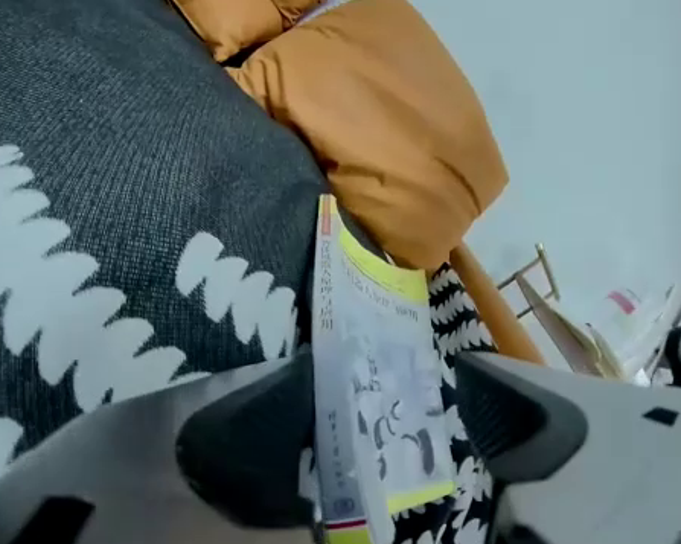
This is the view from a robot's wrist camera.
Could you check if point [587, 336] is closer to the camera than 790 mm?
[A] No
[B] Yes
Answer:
[B] Yes
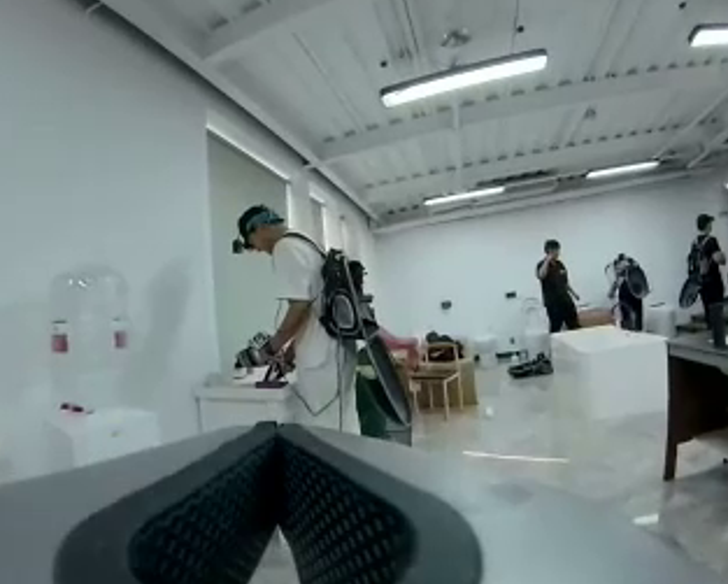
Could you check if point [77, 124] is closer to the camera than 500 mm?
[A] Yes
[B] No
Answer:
[B] No
